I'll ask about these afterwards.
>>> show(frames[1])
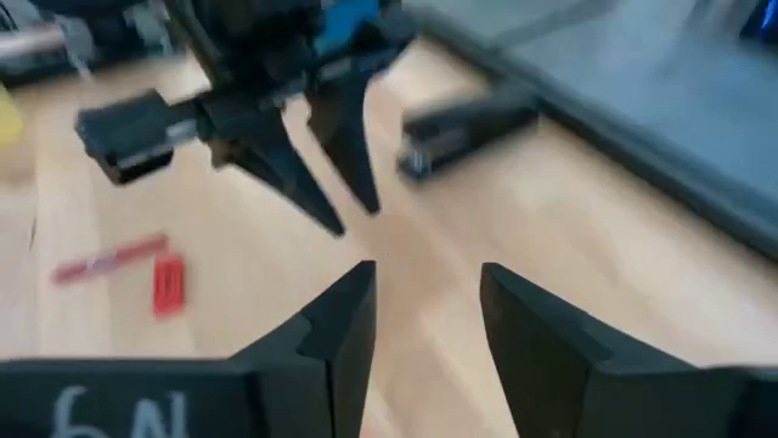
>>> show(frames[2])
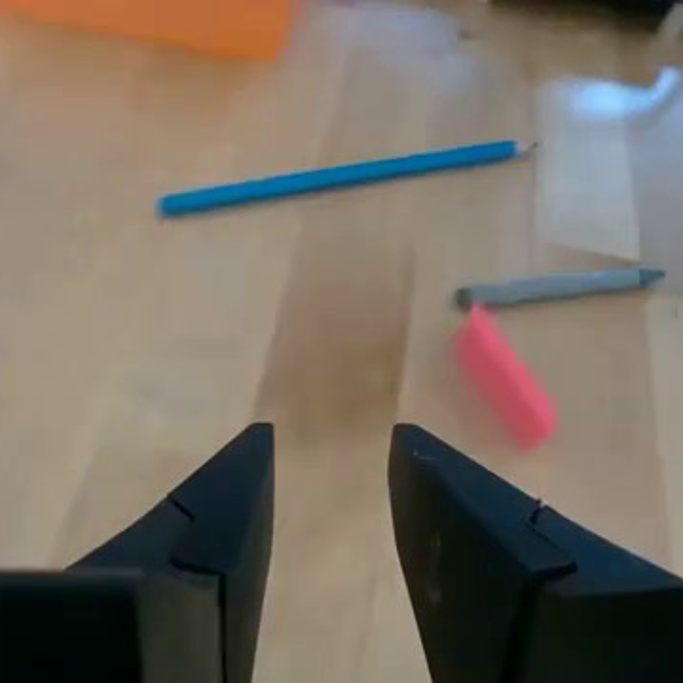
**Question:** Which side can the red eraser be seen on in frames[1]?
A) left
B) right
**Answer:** A

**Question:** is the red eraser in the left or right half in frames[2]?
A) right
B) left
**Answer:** A

